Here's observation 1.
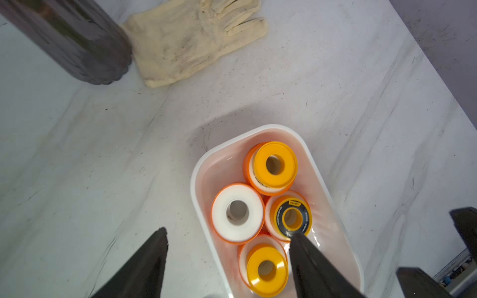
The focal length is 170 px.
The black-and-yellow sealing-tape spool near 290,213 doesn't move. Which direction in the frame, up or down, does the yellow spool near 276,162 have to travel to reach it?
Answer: Down
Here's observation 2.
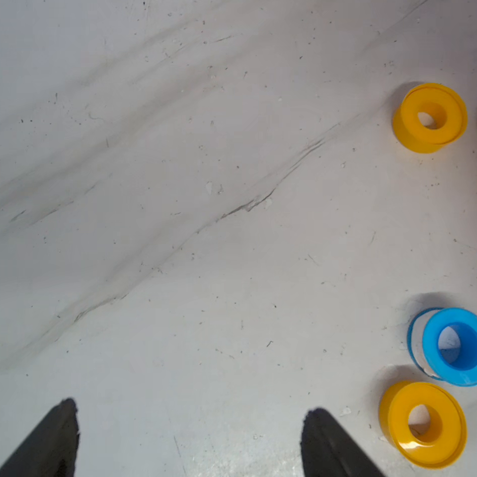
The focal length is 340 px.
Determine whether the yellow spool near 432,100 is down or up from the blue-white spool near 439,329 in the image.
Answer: Up
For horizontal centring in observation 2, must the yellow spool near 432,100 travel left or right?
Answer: Left
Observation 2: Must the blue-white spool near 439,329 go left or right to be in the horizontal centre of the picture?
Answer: Left
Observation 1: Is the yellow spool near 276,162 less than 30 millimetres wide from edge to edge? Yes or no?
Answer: No
